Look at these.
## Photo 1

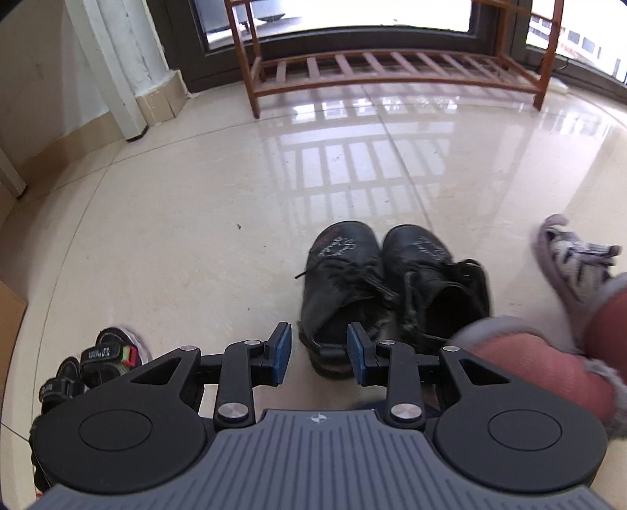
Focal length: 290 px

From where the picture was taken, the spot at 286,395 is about 25 cm away.
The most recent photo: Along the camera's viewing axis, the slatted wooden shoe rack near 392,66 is 58 cm out.
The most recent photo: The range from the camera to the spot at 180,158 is 50 cm.
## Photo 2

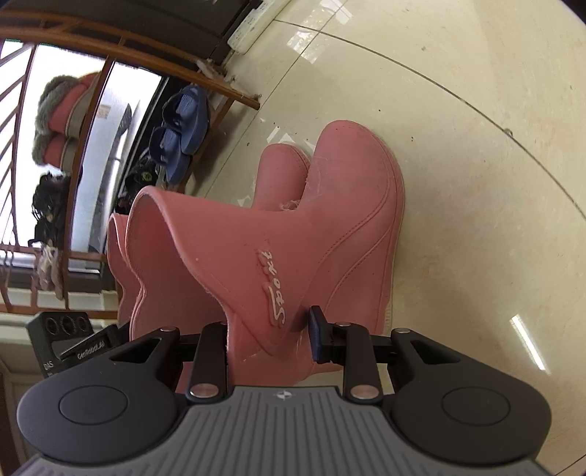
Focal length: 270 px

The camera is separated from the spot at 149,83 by 52 cm.
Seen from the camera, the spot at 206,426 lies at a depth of 4 cm.
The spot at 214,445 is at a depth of 4 cm.
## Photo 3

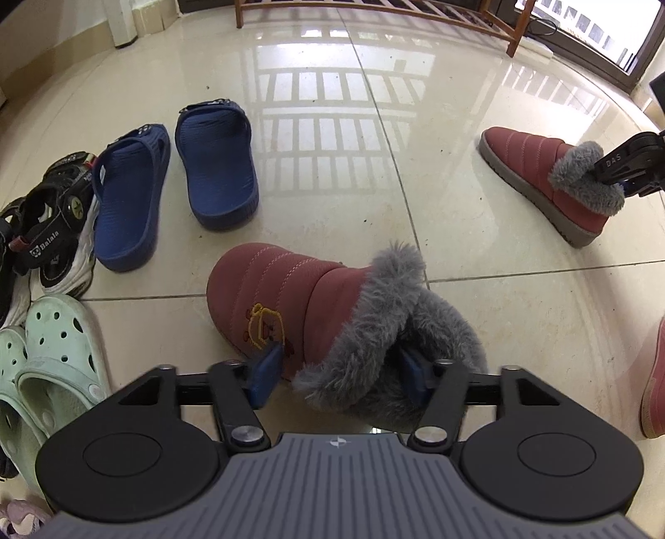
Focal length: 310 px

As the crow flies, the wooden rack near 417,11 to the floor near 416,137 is 47 cm.
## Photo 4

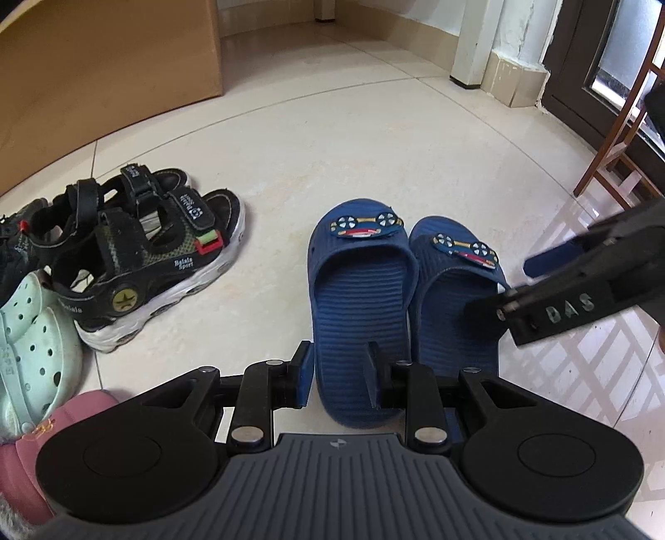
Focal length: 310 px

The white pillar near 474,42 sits 44 cm from the camera.
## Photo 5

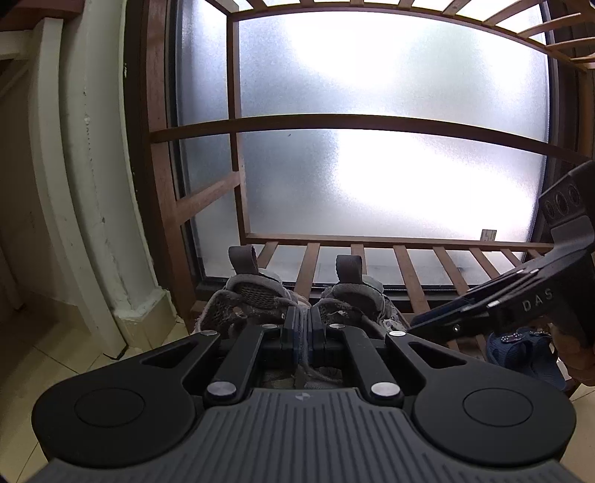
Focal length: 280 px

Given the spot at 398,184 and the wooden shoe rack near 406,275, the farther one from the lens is the spot at 398,184.
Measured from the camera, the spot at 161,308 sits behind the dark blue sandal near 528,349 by 20 cm.
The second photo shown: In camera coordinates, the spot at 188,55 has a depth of 44 cm.
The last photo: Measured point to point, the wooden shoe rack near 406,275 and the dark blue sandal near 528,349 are 35 cm apart.
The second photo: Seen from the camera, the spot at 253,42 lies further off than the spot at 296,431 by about 39 cm.
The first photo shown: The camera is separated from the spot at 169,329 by 30 cm.
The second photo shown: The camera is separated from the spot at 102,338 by 20 cm.
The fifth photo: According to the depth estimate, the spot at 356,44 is 37 cm from the camera.
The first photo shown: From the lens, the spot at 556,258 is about 27 cm away.
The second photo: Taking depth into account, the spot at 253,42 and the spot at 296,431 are 59 cm apart.
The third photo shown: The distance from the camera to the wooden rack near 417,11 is 52 cm.
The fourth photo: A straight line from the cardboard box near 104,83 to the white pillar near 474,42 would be 66 cm long.
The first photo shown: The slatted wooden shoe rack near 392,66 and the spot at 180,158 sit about 51 cm from each other.
